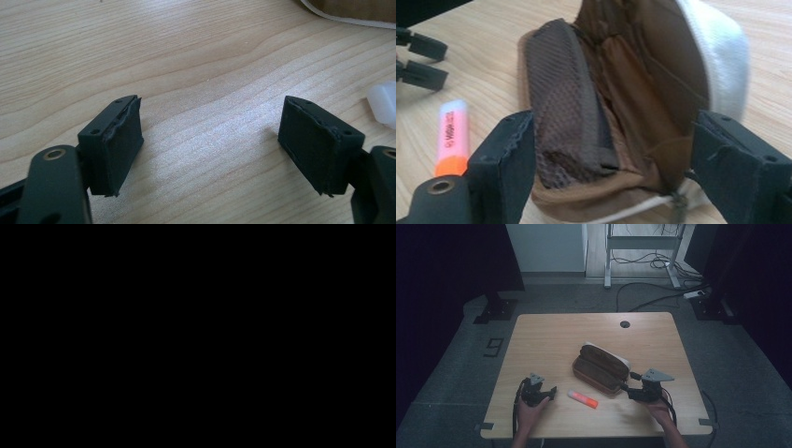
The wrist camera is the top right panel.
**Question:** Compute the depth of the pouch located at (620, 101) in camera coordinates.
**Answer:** about 24.4 centimeters

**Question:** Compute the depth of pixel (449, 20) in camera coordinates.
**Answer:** about 47.7 centimeters

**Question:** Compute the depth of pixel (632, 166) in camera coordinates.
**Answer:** about 14.5 centimeters

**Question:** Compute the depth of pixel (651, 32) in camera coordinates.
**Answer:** about 18.8 centimeters

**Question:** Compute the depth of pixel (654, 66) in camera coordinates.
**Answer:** about 21.1 centimeters

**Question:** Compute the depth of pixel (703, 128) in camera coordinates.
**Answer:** about 9.0 centimeters

